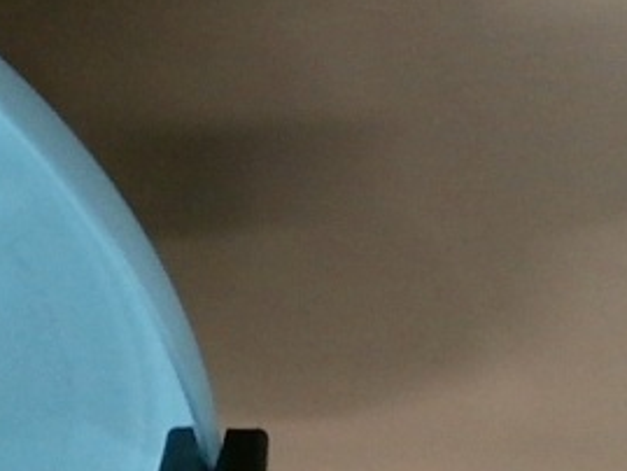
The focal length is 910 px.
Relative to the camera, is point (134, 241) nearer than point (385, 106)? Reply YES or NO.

YES

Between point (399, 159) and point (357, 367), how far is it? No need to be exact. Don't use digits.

eight centimetres

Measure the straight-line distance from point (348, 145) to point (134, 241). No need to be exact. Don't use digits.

ten centimetres

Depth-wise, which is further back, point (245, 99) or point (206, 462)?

point (245, 99)

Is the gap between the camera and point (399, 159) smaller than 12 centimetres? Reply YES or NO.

NO

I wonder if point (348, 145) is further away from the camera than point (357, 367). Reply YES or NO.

NO

